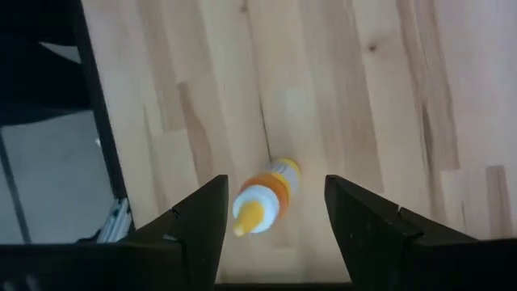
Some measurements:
the bottle side-to-side offset relative to the gripper: Left 0.8 cm
camera-to-bottle distance: 15.8 cm
